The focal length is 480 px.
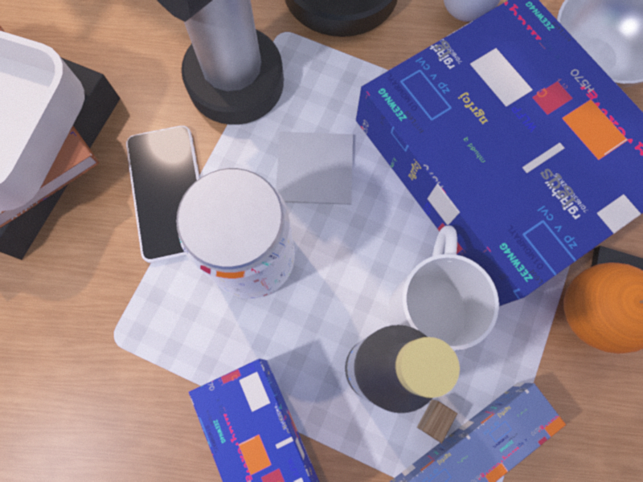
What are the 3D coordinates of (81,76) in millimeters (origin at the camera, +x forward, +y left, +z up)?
(496, 248, 170)

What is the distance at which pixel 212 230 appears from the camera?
36.4cm

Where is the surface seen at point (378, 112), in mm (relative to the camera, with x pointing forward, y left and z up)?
(472, -56, 127)

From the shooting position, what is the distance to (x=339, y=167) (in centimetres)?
51.9

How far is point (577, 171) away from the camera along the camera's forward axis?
1.483ft

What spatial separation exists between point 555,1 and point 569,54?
5.84 inches

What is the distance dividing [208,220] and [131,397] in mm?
212

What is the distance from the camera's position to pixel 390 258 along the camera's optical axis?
0.498 m

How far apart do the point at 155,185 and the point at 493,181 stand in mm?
340

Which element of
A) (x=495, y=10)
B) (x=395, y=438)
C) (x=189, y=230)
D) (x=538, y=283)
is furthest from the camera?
(x=495, y=10)

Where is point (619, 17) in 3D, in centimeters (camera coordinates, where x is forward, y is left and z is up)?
(55.8, -34.6, 26.0)

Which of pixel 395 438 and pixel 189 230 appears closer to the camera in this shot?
pixel 189 230

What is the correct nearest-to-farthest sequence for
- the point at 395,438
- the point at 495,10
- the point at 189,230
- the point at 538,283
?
1. the point at 189,230
2. the point at 538,283
3. the point at 395,438
4. the point at 495,10

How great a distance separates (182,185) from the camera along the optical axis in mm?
507

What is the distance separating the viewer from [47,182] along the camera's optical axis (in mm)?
445

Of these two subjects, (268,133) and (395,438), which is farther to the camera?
(268,133)

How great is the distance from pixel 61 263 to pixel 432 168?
0.384 m

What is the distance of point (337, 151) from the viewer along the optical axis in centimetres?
52.4

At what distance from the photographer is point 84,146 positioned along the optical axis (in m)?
0.456

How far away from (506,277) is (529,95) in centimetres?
18.6

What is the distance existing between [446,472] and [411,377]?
218 millimetres

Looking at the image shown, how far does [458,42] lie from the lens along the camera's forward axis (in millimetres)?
487

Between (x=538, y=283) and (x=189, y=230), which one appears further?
(x=538, y=283)
